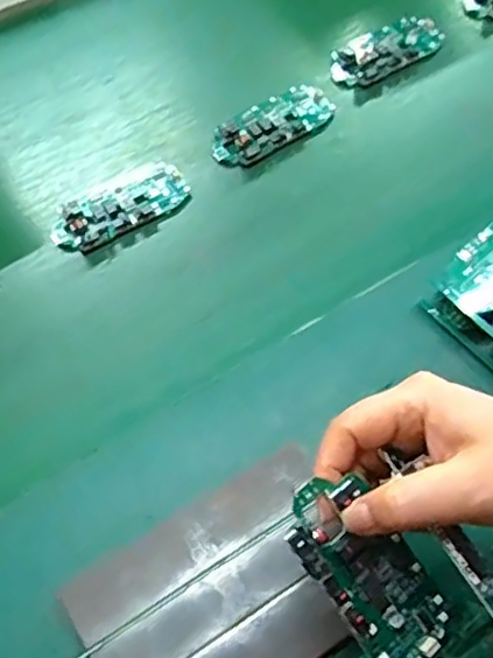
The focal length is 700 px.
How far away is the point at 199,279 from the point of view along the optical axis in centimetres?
47.7

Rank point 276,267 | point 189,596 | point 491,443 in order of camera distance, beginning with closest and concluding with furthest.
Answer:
point 491,443 < point 189,596 < point 276,267

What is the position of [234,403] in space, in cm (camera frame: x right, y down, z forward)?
(-0.7, 4.5, 42.5)

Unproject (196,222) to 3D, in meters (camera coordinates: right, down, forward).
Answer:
(-0.035, -0.075, 0.500)

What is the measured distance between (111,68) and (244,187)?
16.8 centimetres

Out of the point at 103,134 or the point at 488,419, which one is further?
the point at 103,134

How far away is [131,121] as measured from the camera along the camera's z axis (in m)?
0.550

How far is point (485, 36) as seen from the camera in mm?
603

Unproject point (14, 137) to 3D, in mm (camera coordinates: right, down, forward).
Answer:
(-176, -145, 540)

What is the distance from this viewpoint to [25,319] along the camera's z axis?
1.517ft

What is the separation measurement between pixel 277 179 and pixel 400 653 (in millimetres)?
334

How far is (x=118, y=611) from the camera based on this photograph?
343 millimetres

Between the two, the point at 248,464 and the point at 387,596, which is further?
the point at 248,464

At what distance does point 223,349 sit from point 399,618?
0.199 meters

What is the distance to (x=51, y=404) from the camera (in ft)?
1.429

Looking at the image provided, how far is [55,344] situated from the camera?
0.454m

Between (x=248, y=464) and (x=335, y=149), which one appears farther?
(x=335, y=149)

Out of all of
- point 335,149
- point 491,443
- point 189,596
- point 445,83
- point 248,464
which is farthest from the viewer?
point 445,83

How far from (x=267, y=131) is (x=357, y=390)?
218 mm

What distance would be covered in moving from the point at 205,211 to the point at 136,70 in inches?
6.30

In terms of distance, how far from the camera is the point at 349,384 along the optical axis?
0.425 metres

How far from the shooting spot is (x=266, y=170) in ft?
1.707

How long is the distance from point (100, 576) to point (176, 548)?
0.132 ft
